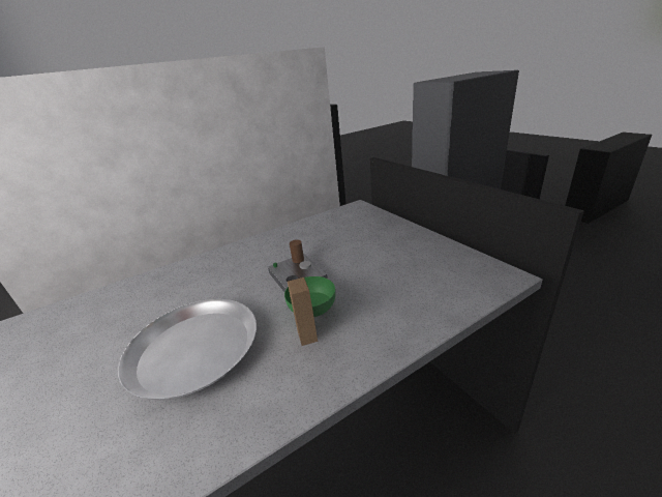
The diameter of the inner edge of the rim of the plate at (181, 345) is 25.9 cm.
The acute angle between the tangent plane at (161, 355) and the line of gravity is 90°.
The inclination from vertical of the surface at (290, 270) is 89°.
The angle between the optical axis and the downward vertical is 61°.
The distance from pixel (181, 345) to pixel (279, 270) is 29.1 cm.
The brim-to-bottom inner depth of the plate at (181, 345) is 2.3 cm.
